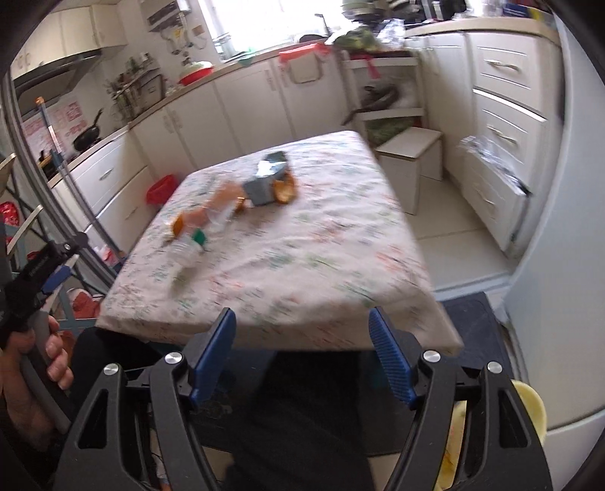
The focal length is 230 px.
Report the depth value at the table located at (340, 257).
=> around 243 millimeters
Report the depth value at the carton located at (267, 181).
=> around 345 millimeters
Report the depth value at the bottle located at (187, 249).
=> around 306 millimeters
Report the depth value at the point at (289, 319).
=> around 210 millimeters
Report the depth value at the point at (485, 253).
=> around 644 millimeters
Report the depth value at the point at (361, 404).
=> around 467 millimeters
